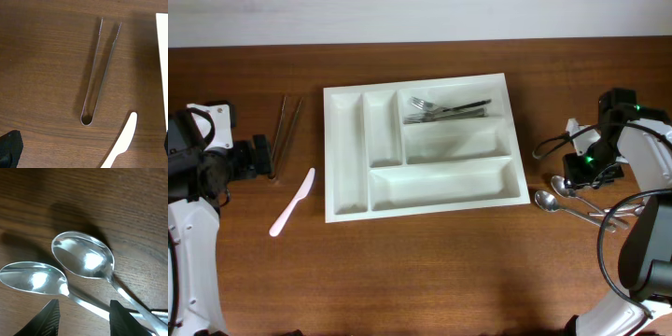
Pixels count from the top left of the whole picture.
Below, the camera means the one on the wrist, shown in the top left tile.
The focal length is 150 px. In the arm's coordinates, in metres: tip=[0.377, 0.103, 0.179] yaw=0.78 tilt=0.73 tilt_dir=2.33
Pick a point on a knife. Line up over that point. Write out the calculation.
Knife: pixel (122, 142)
Where the gripper would land: (91, 130)
Offset right in the image ≈ 0.057 m
Offset up in the image ≈ -0.019 m
Image right, in the arm's axes = (cos(yaw), sin(yaw)) = (cos(0.78), sin(0.78)) = (0.711, 0.703)
Image up, in the arm's axes = (-sin(yaw), cos(yaw)) = (-0.703, 0.711)
Move = offset right * image right + offset up * image up = 0.057 * (0.711, 0.703) + (-0.019) * (-0.703, 0.711) = (0.054, 0.027) m
Goal = tip + move = (0.377, 0.103) + (0.054, 0.027) = (0.431, 0.130) m
Distance to move = sqrt(0.054^2 + 0.027^2) = 0.060 m
Lined up before moving (within 0.02 m)? 0.060 >= 0.02, so no
